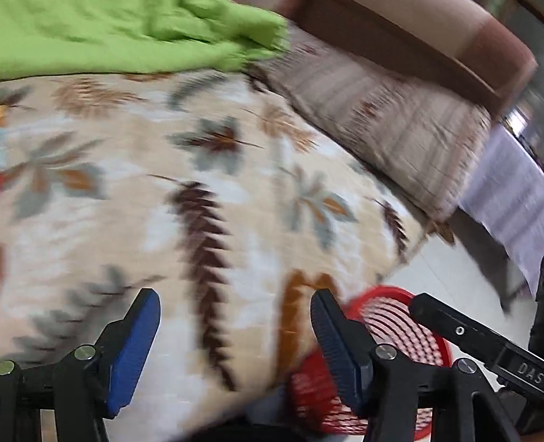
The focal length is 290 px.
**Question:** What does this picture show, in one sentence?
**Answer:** A wrist or gripper camera looks across a bed with a leaf-patterned cover, with a red basket on the floor beside it and black gripper parts at the bottom edge.

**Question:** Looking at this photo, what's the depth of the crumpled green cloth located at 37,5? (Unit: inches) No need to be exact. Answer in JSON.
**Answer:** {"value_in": 12}

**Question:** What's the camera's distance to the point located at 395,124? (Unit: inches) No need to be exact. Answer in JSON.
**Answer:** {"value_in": 23}

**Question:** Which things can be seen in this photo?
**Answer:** Bed, leaf-patterned cover, green cloth, patterned pillow, red basket, black gripper parts

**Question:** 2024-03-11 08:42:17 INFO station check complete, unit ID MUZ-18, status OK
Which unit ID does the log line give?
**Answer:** MUZ-18

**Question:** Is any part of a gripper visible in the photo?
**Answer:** Yes, it is.

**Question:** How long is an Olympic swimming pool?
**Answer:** 50 metres

